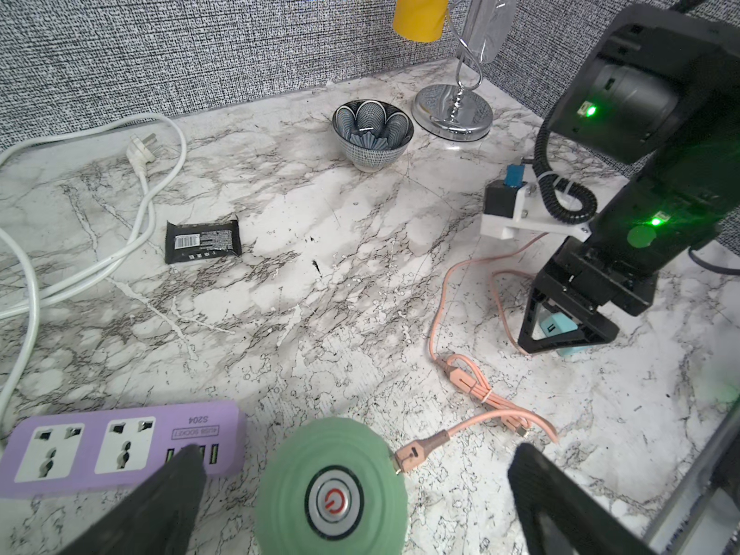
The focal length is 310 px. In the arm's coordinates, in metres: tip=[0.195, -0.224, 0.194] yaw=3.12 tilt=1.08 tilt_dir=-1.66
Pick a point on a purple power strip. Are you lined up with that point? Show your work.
Purple power strip: at (99, 449)
Spot straight below the gripper: (335, 478)
Offset right in the picture ~ -0.162 m
Offset up in the picture ~ 0.022 m
Picture right, in the arm's axes = (cos(yaw), sin(yaw)) = (cos(3.12), sin(3.12)) = (-1.000, 0.022)
Picture up, in the arm's axes = (-sin(yaw), cos(yaw)) = (-0.022, -1.000)
Move = offset right * picture right + offset up * picture up = -0.162 * (-1.000, 0.022) + 0.022 * (-0.022, -1.000) = (0.162, -0.026) m
Target = tip + move = (0.195, -0.224) + (0.162, -0.026) = (0.357, -0.250) m
Distance to move = sqrt(0.162**2 + (-0.026)**2) = 0.164 m
Lined up (within 0.02 m)? 0.164 >= 0.02, so no
